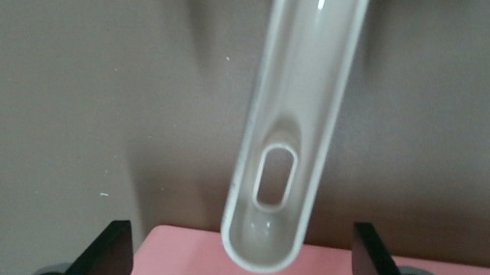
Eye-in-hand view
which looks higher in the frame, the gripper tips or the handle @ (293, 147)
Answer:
The handle @ (293, 147)
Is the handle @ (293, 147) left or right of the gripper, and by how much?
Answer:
Right by 21 mm
